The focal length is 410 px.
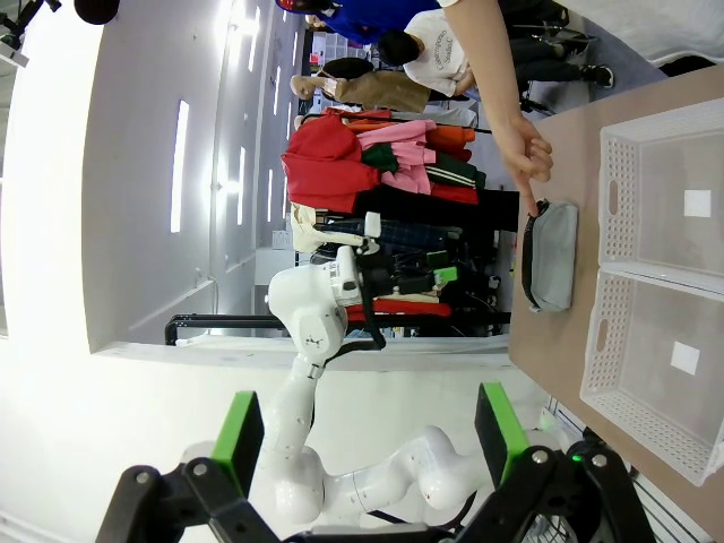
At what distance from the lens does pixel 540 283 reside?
748 mm

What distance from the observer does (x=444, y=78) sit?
2.013 meters

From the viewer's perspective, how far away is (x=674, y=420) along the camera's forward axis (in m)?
0.428

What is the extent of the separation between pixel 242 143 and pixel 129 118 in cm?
256.9

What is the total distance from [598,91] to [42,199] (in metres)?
2.851

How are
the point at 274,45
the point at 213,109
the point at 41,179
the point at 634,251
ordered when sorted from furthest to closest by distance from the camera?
the point at 274,45 > the point at 213,109 > the point at 41,179 > the point at 634,251

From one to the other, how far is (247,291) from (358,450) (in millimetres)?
3667

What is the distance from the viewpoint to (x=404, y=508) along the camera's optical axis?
1.685 metres

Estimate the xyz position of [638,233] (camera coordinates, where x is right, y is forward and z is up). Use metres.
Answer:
(0.425, 0.531, 0.068)

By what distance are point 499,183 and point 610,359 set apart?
247.9 centimetres

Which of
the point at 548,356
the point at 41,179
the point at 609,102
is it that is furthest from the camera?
the point at 41,179

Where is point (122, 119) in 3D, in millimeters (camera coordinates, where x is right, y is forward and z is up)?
(-1354, 1925, 895)

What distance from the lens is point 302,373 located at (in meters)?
0.765

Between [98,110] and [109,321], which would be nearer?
[98,110]

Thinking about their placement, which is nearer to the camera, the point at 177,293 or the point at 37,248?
the point at 37,248

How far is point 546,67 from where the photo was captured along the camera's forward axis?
1.592 m

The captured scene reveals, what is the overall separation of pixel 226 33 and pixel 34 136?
261.3 centimetres

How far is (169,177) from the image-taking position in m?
2.696

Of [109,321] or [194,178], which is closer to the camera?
[109,321]

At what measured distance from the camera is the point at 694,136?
396mm

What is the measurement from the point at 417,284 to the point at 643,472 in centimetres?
49.0

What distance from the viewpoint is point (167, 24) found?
2215mm

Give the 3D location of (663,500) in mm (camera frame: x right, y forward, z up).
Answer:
(556, 528, -411)
